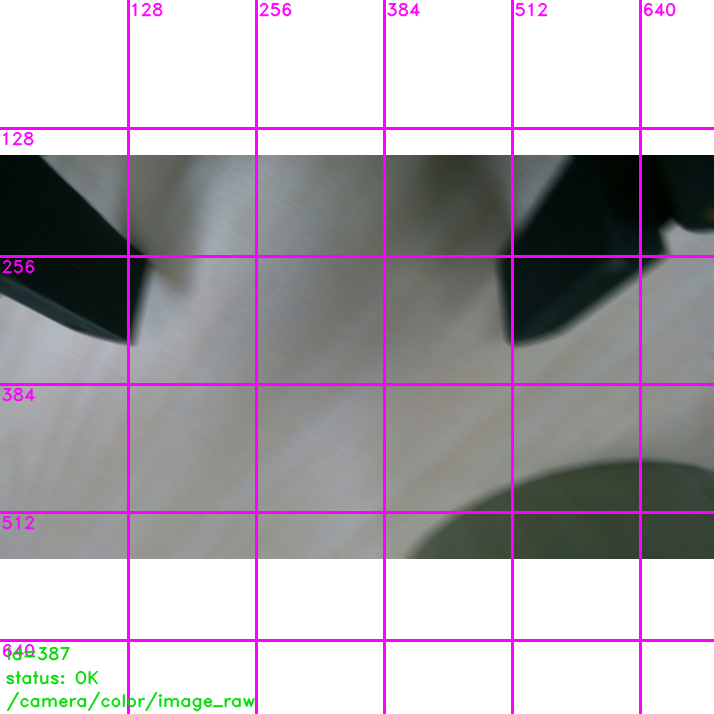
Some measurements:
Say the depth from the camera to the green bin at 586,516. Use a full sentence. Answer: Looking through the camera, the green bin at 586,516 is about 11.3 centimetres away.
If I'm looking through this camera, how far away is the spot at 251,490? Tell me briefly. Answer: The depth of the spot at 251,490 is 13.5 centimetres.
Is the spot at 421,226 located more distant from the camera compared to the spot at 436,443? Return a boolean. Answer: False
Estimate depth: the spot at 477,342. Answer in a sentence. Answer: The distance between the camera and the spot at 477,342 comes out to 10.8 centimetres.
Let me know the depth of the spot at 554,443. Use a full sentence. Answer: The range from the camera to the spot at 554,443 is 12.5 centimetres.
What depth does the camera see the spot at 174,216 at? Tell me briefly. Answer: The spot at 174,216 sits 9.3 centimetres from the camera.
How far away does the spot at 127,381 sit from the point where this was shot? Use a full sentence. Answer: In this image, the depth of the spot at 127,381 is roughly 11.4 centimetres.
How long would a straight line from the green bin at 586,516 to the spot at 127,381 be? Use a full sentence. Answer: The segment joining the green bin at 586,516 and the spot at 127,381 has a length of 15.0 centimetres.
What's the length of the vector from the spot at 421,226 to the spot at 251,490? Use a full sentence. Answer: Measured in 3D, the distance from the spot at 421,226 to the spot at 251,490 is 10.8 centimetres.
